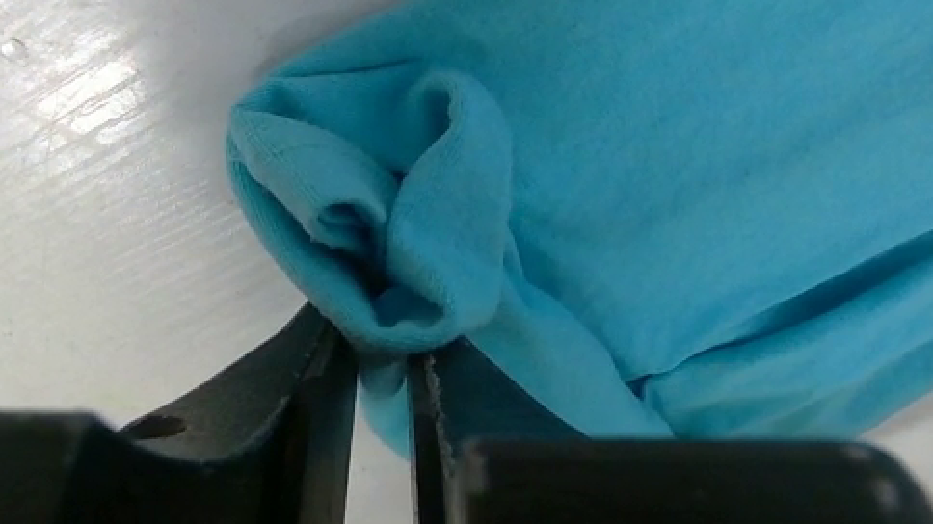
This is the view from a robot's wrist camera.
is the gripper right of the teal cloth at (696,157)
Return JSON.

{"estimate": false}

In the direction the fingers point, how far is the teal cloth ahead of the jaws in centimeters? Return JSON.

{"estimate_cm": 2.5}

